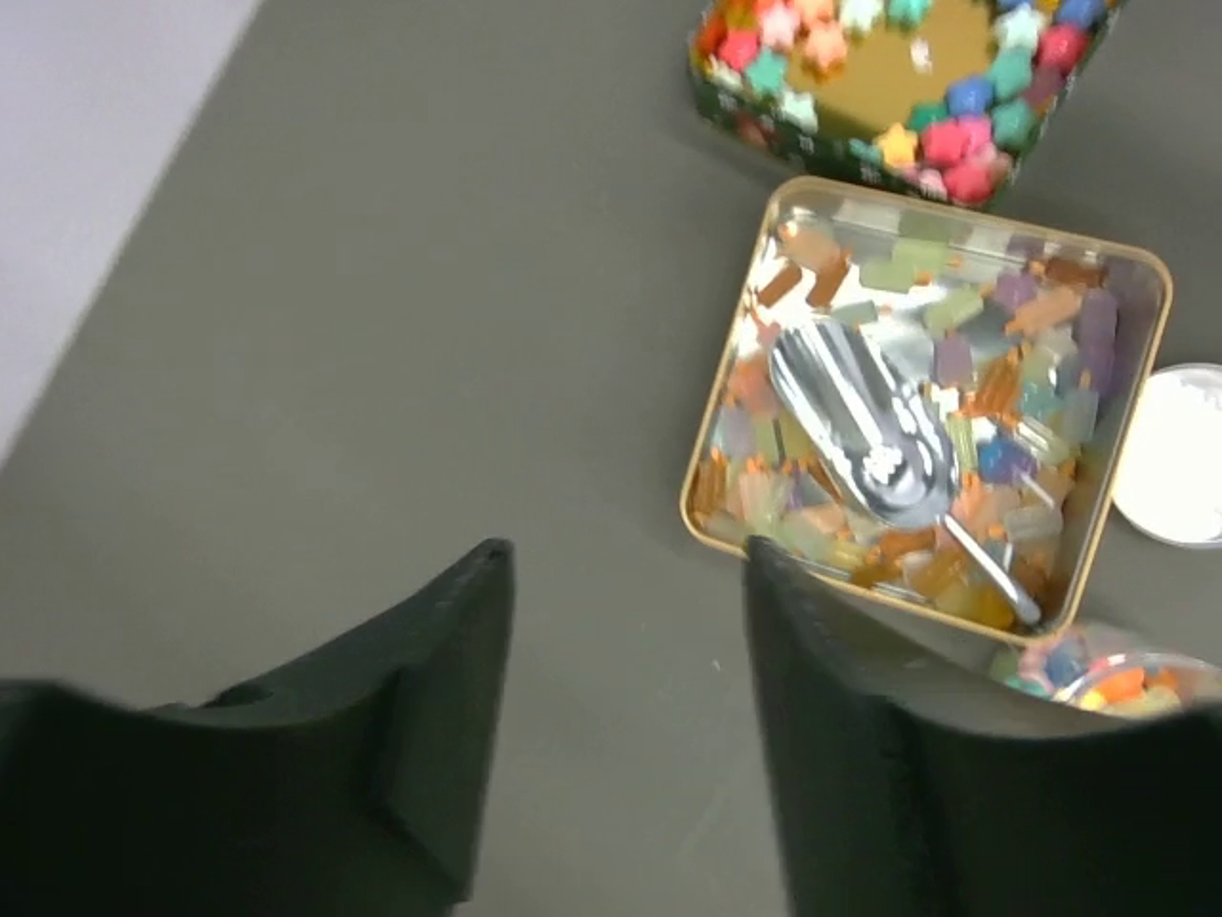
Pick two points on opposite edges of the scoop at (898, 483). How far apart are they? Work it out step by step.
Physical size ≈ 5.7 cm
Edge pixels: (857, 510), (952, 449)
Size in pixels = √((952 − 857)² + (510 − 449)²) = 113 px
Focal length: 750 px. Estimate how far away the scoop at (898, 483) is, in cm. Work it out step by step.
Distance = focal length × physical size / size in pixels = 750 × 5.7 / 113 = 37.8 cm
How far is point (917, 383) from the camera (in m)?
0.387
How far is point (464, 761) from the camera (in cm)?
12.3
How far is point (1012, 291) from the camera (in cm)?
37.5
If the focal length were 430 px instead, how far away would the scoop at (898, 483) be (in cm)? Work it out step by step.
Distance = focal length × physical size / size in pixels = 430 × 5.7 / 113 = 21.7 cm
